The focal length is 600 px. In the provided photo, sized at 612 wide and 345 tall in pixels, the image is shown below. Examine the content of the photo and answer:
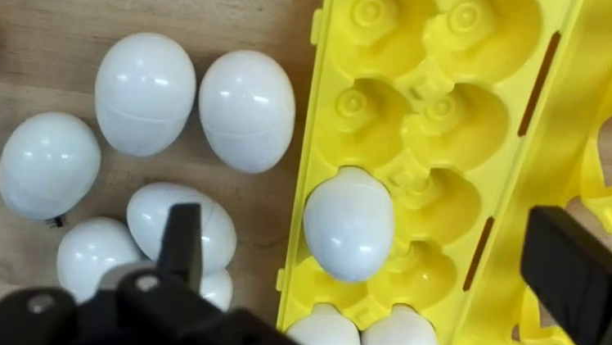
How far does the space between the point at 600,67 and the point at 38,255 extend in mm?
319

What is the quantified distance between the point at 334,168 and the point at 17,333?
0.21 m

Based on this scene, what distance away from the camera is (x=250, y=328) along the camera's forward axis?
0.09 metres

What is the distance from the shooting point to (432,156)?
312 millimetres

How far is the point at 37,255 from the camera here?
0.35 meters

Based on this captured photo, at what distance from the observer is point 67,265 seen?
1.005ft

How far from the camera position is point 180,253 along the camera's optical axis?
12.6 centimetres

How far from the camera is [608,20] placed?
291mm

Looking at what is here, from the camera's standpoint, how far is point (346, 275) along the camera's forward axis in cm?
28.8

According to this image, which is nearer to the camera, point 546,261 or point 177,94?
point 546,261

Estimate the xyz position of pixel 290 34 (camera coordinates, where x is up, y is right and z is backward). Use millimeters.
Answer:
(67, -8, -288)

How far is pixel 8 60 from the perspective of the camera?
0.924ft

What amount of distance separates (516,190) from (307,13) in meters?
0.15

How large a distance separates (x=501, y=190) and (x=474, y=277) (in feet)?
0.19

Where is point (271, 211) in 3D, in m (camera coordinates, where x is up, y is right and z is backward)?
(-0.022, -0.020, -0.344)

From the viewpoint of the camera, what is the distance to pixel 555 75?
30.4 cm

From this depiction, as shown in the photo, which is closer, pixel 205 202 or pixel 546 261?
pixel 546 261

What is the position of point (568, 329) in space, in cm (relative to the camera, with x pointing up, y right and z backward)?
(-3.6, 6.0, -14.5)

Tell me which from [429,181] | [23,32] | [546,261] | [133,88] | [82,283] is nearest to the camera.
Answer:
[546,261]

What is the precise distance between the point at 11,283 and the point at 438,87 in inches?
10.82

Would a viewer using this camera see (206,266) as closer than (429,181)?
Yes

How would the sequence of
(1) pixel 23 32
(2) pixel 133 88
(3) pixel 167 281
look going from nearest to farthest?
1. (3) pixel 167 281
2. (2) pixel 133 88
3. (1) pixel 23 32

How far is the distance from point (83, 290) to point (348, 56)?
0.594 ft
